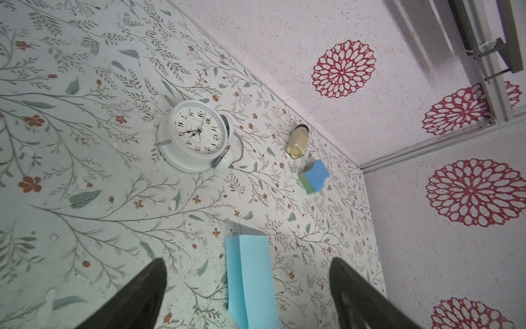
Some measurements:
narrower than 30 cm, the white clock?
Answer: yes
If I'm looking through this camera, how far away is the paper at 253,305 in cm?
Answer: It's roughly 28.4 cm from the lens.
